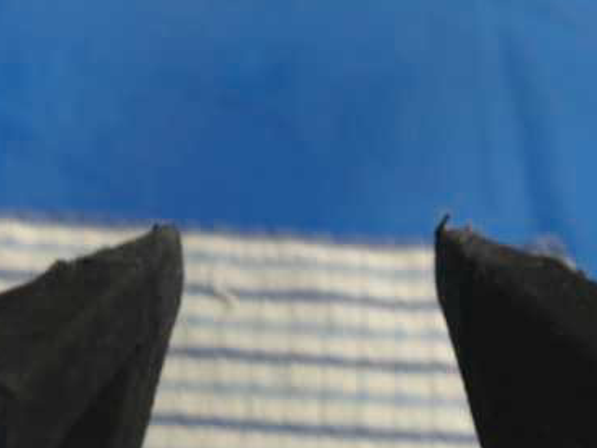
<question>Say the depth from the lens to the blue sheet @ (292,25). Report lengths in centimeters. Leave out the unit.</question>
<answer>50</answer>
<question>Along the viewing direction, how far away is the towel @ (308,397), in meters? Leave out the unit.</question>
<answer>0.37</answer>
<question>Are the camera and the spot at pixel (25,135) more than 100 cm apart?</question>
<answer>No</answer>
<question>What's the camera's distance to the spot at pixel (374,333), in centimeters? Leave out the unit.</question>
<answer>39</answer>
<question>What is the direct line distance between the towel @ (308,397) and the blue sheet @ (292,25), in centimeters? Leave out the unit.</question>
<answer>20</answer>
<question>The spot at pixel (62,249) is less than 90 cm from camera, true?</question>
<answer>Yes</answer>
